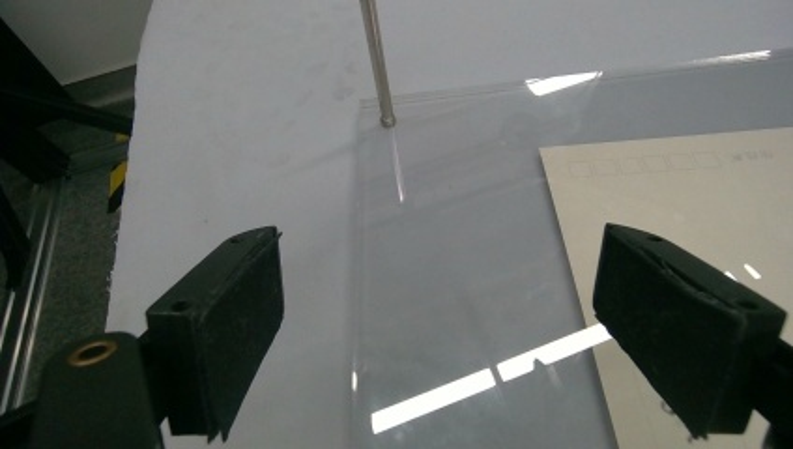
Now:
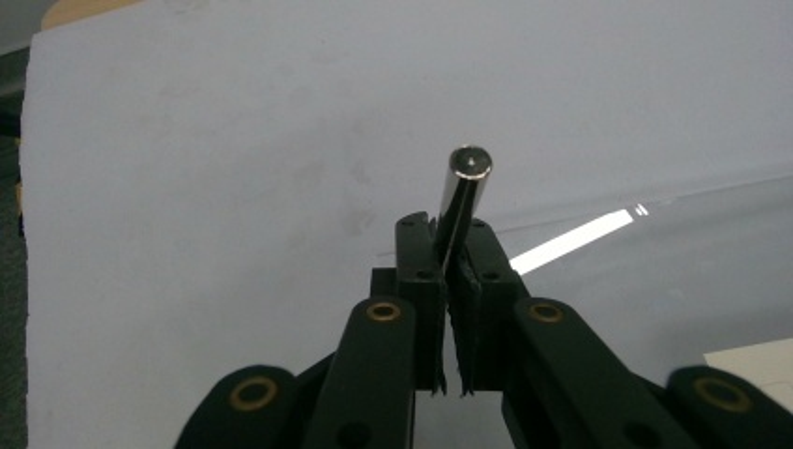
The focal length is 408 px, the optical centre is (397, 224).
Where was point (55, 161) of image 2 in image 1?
[161, 65]
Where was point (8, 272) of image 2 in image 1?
[97, 242]
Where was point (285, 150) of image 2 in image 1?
[304, 58]
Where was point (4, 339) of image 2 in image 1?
[87, 295]
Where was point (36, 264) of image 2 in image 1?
[143, 114]
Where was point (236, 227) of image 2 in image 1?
[266, 96]
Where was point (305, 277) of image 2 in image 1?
[303, 120]
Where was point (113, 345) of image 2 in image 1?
[181, 151]
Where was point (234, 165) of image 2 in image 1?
[270, 65]
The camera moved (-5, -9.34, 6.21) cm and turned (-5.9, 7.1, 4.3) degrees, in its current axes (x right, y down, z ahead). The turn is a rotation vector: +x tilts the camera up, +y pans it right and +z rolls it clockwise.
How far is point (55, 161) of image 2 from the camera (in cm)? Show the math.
In image 1: (161, 65)
Lens distortion: small
With the camera's turn undone = (161, 65) rotated by (5.9, -7.1, -4.3) degrees = (59, 20)
Shift in y = 20 − 161 = -141 px
Pixels from centre = 20 − 224 = -204 px
Depth = (focal length × move down − pixels from centre × move ahead) ÷ shift = (408 × (-9.34) − (-204) × 6.21) ÷ (-141) = (-3810.72 − (-1266.84)) ÷ (-141) = -2543.88 ÷ (-141) = 18.0 cm
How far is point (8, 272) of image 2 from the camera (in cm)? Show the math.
In image 1: (97, 242)
Lens distortion: small
With the camera's turn undone = (97, 242) rotated by (5.9, -7.1, -4.3) degrees = (13, 226)
Shift in y = 226 − 272 = -46 px
Pixels from centre = 226 − 224 = 2 px
Depth = (focal length × move down − pixels from centre × move ahead) ÷ shift = (408 × (-9.34) − 2 × 6.21) ÷ (-46) = (-3810.72 − 12.42) ÷ (-46) = -3823.14 ÷ (-46) = 83.1 cm
